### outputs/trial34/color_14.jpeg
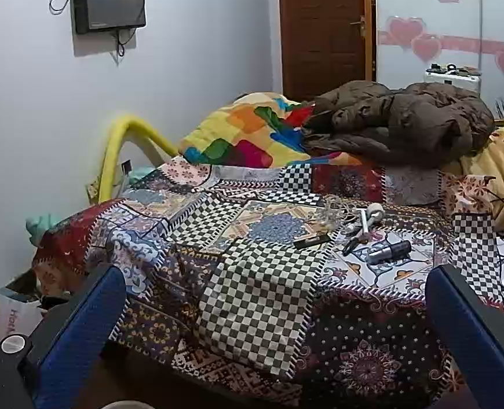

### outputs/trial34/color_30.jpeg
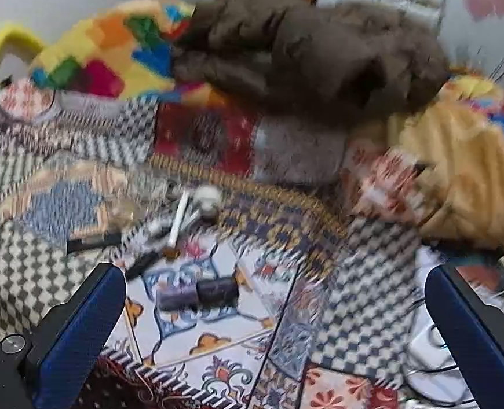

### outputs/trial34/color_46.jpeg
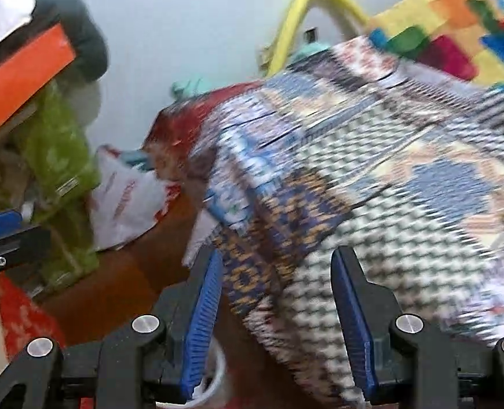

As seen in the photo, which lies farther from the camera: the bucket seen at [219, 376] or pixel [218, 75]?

pixel [218, 75]

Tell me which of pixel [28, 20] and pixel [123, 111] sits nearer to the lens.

pixel [28, 20]

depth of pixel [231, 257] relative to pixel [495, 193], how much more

0.133 m

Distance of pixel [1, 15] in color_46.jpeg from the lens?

0.537 m

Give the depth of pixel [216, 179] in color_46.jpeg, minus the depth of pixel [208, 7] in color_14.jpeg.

-1.598 m

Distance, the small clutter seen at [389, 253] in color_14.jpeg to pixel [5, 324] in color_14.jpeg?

1.108 m

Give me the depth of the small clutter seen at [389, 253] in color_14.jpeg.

0.626 m

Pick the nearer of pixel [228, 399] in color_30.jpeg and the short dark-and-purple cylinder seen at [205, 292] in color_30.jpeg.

pixel [228, 399] in color_30.jpeg

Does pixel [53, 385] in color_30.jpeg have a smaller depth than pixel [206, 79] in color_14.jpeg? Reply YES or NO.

YES

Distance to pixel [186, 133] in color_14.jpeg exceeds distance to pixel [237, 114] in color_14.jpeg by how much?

0.921 m

